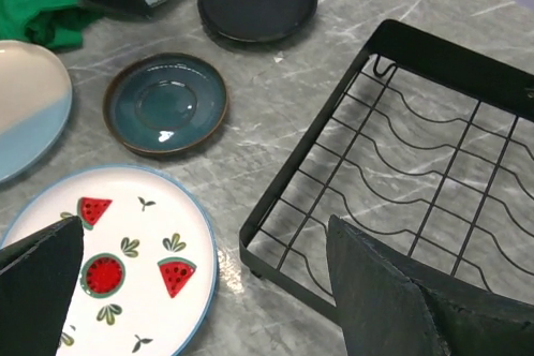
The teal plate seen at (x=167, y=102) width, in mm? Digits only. 138
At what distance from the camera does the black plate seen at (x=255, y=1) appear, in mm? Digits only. 547
